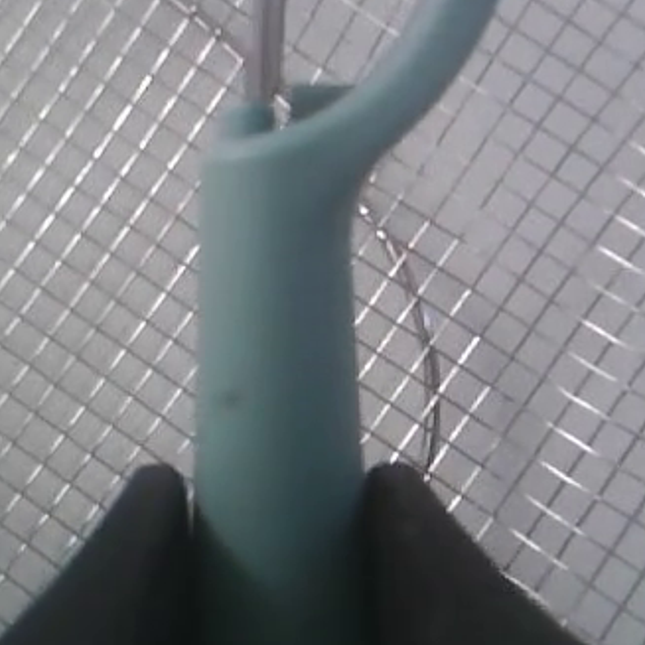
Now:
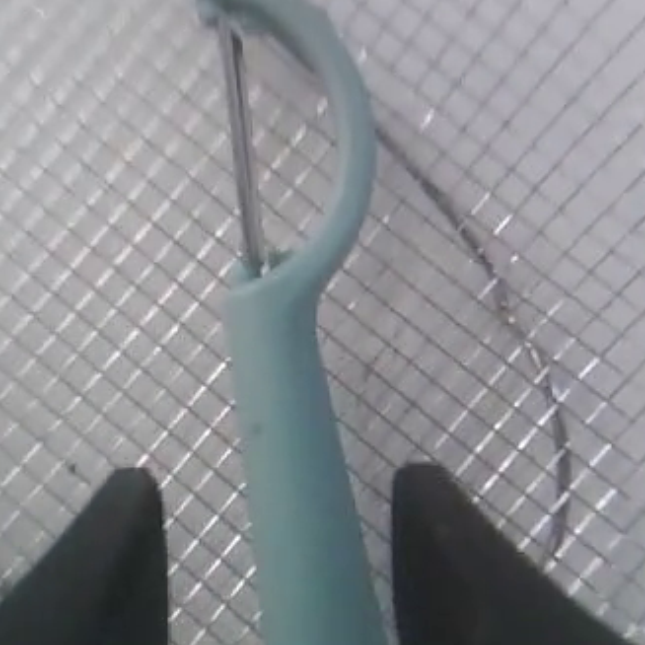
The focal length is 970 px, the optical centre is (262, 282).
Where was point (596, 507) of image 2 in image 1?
[470, 410]
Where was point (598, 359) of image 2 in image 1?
[457, 242]
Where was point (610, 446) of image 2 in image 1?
[479, 339]
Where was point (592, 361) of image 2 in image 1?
[451, 245]
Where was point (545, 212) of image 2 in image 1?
hidden
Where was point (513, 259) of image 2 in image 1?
hidden
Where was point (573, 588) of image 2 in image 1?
[451, 505]
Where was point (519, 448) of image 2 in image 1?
[378, 351]
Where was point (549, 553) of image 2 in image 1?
[420, 466]
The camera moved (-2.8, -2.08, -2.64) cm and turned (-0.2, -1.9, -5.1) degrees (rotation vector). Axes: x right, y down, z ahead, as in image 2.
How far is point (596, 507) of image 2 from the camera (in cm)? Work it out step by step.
Match in image 1: (470, 410)
Lens distortion: small
Corrected for the turn = (470, 410) rotated by (0.2, 1.9, 5.1) degrees = (492, 427)
Parallax in x = 492 - 596 = -104 px
Pixels from centre = 492 - 262 = 230 px
Depth = (focal length * move right - pixels from centre * move ahead) / parallax = (970 * (-2.8) - 230 * (-2.64)) / (-104) = (-2716 - (-607.2)) / (-104) = -2108.8 / (-104) = 20.3 cm
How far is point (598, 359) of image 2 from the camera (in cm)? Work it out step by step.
Match in image 1: (457, 242)
Lens distortion: small
Corrected for the turn = (457, 242) rotated by (0.2, 1.9, 5.1) degrees = (494, 257)
Parallax in x = 494 - 598 = -104 px
Pixels from centre = 494 - 262 = 232 px
Depth = (focal length * move right - pixels from centre * move ahead) / parallax = (970 * (-2.8) - 232 * (-2.64)) / (-104) = (-2716 - (-612.48)) / (-104) = -2103.52 / (-104) = 20.2 cm
